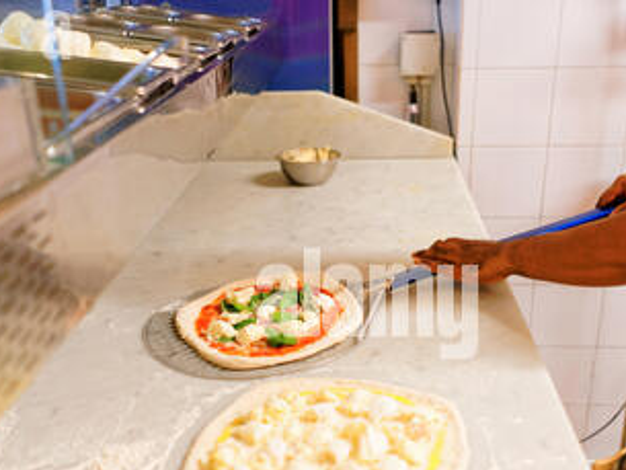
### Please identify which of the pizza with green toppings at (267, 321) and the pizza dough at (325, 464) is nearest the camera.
pizza dough

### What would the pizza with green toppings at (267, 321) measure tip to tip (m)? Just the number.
0.28

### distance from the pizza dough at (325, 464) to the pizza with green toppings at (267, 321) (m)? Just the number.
0.35

